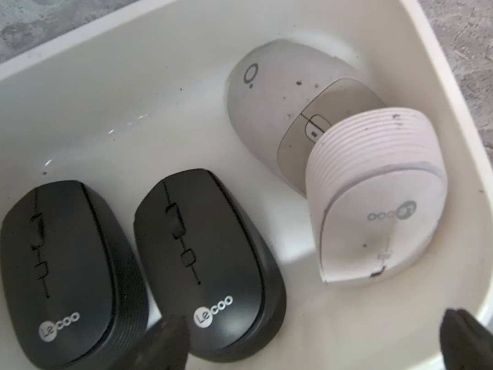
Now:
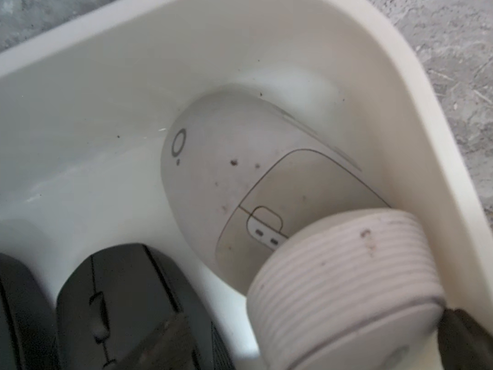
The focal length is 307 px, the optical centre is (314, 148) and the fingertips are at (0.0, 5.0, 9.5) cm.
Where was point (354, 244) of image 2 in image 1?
[388, 121]
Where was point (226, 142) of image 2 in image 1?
[293, 69]
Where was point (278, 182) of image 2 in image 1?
[330, 98]
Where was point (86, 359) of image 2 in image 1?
[165, 252]
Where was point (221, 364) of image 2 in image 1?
[270, 266]
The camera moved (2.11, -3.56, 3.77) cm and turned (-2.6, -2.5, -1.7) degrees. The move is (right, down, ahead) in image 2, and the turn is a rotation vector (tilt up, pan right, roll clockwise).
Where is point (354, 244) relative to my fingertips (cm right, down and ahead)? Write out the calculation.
Match in image 1: (388, 121)
Lens distortion: small
Without the rotation = (388, 121) rotated by (2.6, 2.5, 1.7) degrees = (404, 109)
Shift in y = 109 - 244 = -135 px
Pixels from centre = 109 - 148 = -39 px
Depth = (focal length · move down - pixels from centre · move ahead) / shift = (307 · (-3.56) - (-39) · 3.77) / (-135) = (-1092.92 - (-147.03)) / (-135) = -945.89 / (-135) = 7.0 cm
Right of the camera ≈ 0.9 cm
Down from the camera ≈ 2.0 cm
From the fingertips = (right, down, depth) - fingertips = (0.9, 2.0, 7.0) - (0.0, 5.0, 9.5) = (0.9, -3.0, -2.5) cm
Is that point where the fingertips would close? no
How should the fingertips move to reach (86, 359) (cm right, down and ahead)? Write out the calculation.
Match in image 1: (165, 252)
Lens distortion: small
Without the rotation = (165, 252) rotated by (2.6, 2.5, 1.7) degrees = (180, 231)
Shift in y = 231 - 359 = -128 px
Pixels from centre = 231 - 148 = 83 px
Depth = (focal length · move down - pixels from centre · move ahead) / shift = (307 · (-3.56) - 83 · 3.77) / (-128) = (-1092.92 - 312.91) / (-128) = -1405.83 / (-128) = 11.0 cm
Right of the camera ≈ -8.2 cm
Down from the camera ≈ 7.1 cm
From the fingertips = (right, down, depth) - fingertips = (-8.2, 7.1, 11.0) - (0.0, 5.0, 9.5) = (-8.2, 2.1, 1.5) cm
Is that point where the fingertips would close? no
